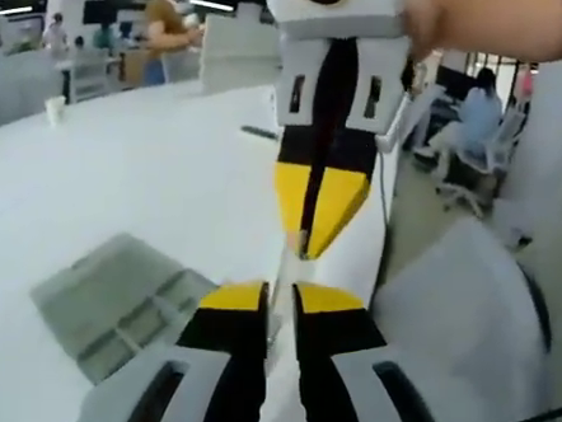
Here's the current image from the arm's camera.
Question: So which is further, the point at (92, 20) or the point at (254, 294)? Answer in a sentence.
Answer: I think the point at (92, 20).

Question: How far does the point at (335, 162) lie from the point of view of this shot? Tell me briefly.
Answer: 13 centimeters from the camera.

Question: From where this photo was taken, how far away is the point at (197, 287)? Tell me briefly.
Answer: Depth: 26 centimeters.

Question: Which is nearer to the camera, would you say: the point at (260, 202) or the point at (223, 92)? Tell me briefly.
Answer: The point at (260, 202).

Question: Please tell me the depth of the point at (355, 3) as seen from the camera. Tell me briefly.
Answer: 10 centimeters, roughly.

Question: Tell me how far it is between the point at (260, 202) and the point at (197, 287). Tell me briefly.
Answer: Estimated: 24 centimeters.

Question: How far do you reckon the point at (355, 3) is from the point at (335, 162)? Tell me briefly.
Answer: Roughly 8 centimeters.

